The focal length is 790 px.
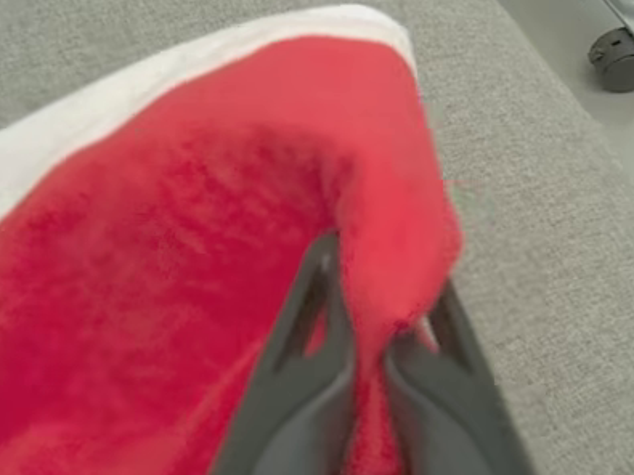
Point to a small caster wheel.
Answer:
[621,61]

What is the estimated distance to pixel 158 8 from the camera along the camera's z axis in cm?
28.4

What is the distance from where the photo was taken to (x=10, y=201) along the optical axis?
16.1 cm

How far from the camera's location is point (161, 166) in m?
0.138

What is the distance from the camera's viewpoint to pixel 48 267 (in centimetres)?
14.9

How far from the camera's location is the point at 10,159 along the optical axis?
0.533ft

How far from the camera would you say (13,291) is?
15.1 cm

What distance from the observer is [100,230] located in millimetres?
145
